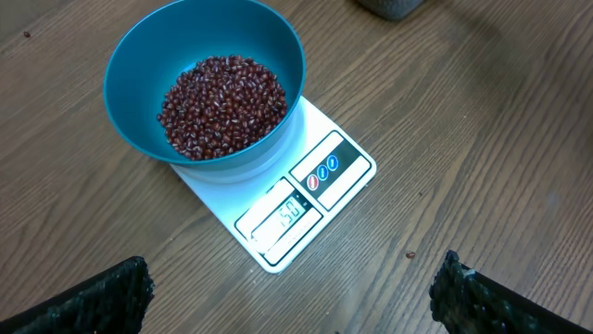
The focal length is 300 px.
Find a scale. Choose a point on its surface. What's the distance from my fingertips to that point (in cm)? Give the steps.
Where the fingertips would meet: at (295, 274), depth ≈ 9.5 cm
Scale: at (276, 198), depth ≈ 29.3 cm
Forward = object depth - fingertip depth = 29.3 - 9.5 = 19.8 cm
Right of the fingertips ≈ -2.0 cm
Down from the fingertips ≈ -0.5 cm
Total distance = √(forward² + right² + down²) = √(19.8² + (-2.0)² + (-0.5)²) = 19.9 cm
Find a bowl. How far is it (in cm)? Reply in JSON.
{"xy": [196, 29], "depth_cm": 29.7}
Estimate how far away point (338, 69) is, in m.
0.37
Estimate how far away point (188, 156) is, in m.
0.28
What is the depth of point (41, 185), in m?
0.33
